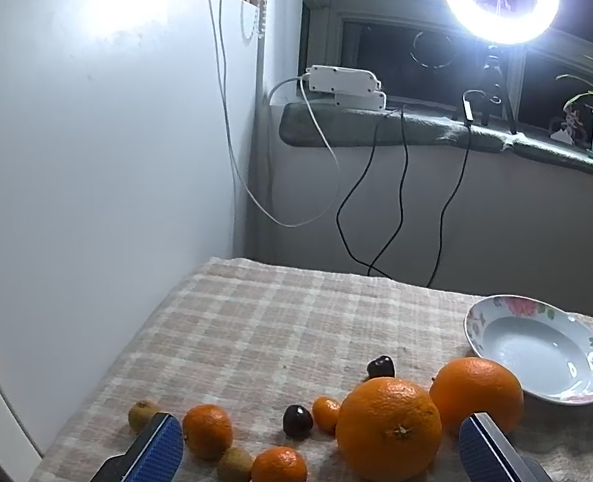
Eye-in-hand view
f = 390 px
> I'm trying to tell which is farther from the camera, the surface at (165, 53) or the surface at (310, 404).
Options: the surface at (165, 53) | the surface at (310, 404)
the surface at (165, 53)
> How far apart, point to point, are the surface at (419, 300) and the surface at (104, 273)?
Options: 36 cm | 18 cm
36 cm
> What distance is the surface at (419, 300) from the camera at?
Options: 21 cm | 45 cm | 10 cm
45 cm
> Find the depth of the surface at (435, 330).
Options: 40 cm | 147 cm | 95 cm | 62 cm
40 cm
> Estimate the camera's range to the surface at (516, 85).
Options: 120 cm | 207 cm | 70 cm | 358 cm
120 cm
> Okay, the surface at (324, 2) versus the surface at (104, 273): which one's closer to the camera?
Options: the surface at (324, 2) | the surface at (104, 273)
the surface at (104, 273)
